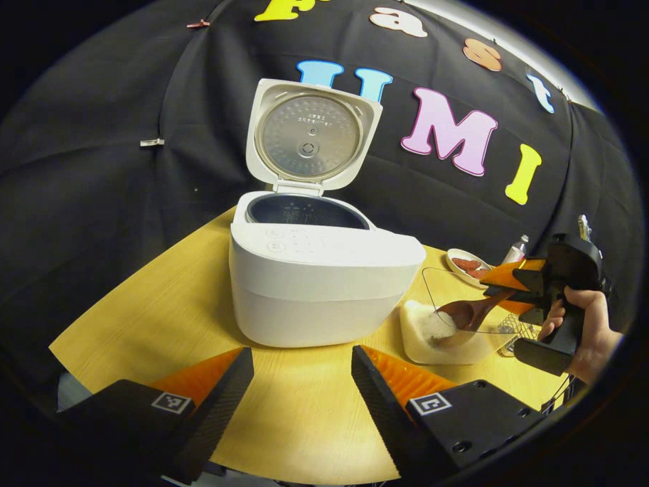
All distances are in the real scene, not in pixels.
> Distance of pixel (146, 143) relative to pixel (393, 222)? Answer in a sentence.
Taking depth into account, pixel (393, 222) and pixel (146, 143) are 0.978 m apart.
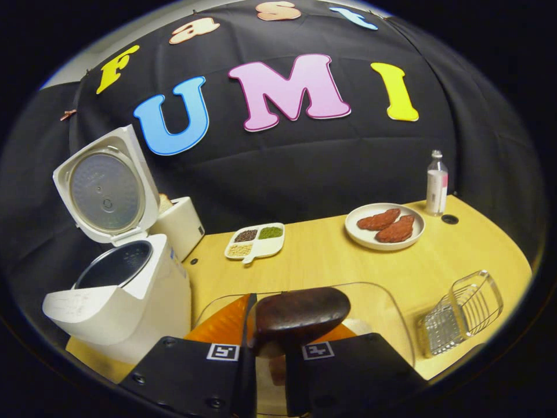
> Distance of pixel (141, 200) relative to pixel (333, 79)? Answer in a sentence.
Taking depth into account, pixel (333, 79) and pixel (141, 200) are 0.674 m apart.
